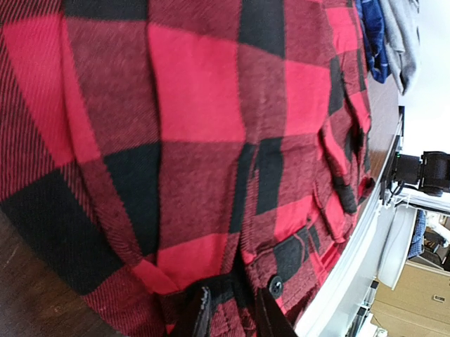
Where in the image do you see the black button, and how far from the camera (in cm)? <275, 286>, 11.0 cm
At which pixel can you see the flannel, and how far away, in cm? <197, 140>, 7.4 cm
